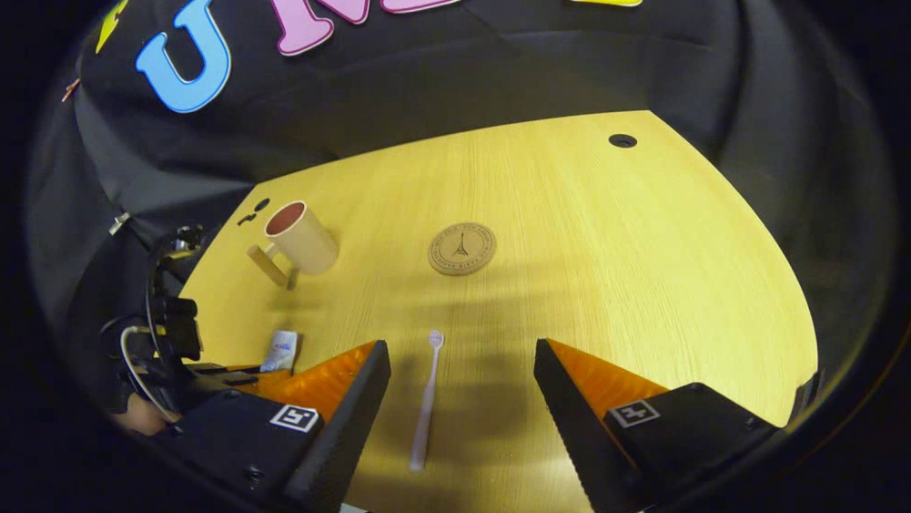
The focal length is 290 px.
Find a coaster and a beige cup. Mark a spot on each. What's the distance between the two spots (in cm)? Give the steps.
Coaster: pixel (460, 251), depth ≈ 38.3 cm
Beige cup: pixel (295, 230), depth ≈ 35.4 cm
Difference in the image plane ≈ 22.4 cm
Depth difference = 38.3 - 35.4 = 2.9 cm
Straight-line distance = sqrt(difference in the image plane^2 + depth difference^2) = sqrt(22.4^2 + 2.9^2) = 22.6 cm
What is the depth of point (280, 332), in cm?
33.5
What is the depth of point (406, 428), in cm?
21.5
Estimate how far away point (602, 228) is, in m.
0.344
